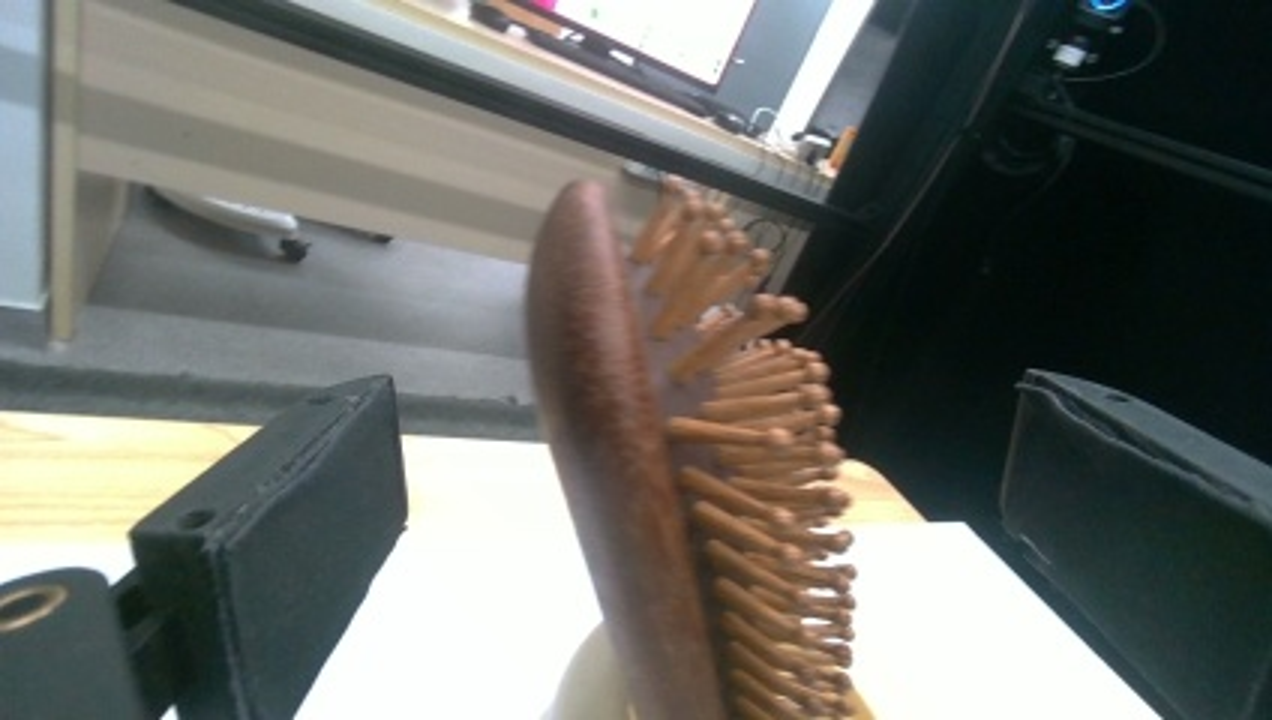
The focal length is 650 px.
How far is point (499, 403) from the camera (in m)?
1.522
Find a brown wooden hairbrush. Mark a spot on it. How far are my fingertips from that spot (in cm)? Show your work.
Where the fingertips would meet: at (692, 403), depth ≈ 11.4 cm
Brown wooden hairbrush: at (691, 415), depth ≈ 7.7 cm
Forward = object depth − fingertip depth = 7.7 − 11.4 = -3.7 cm
Right of the fingertips ≈ -0.3 cm
Down from the fingertips ≈ -0.1 cm
Straight-line distance = √(forward² + right² + down²) = √((-3.7)² + (-0.3)² + (-0.1)²) = 3.7 cm
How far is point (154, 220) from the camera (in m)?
1.569
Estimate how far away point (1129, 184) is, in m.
1.122
